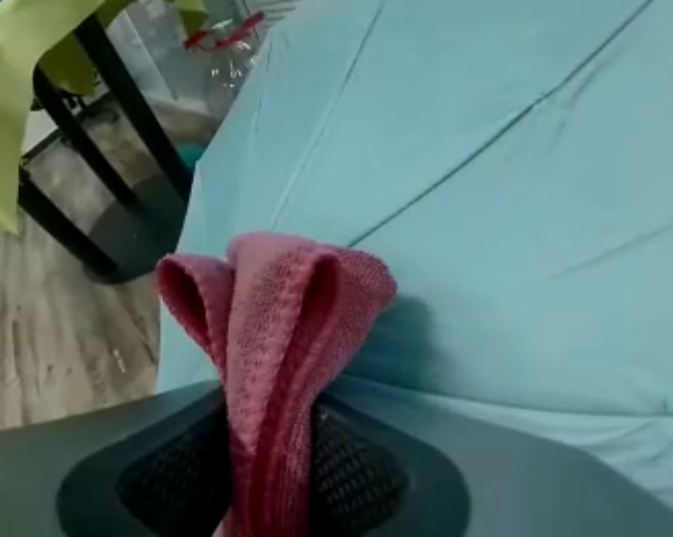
Could you estimate how far the cloth @ (282,328) is from the camera?
=> The camera is 8cm from the cloth @ (282,328).
the depth at pixel (482,252)?
=> That's 10cm.
How far is pixel (276,426) from me, looking through this camera?
=> The depth is 8cm.
Checking: how far is pixel (186,198) from my camera right now?
=> Close to 99cm.
Find the distance between the cloth @ (282,328) and pixel (186,198).
=> They're about 107cm apart.
For the log: distance between pixel (33,130) and pixel (482,252)?
=> ~333cm
How far off is pixel (116,301) from whoever took this picture?
=> Roughly 84cm.
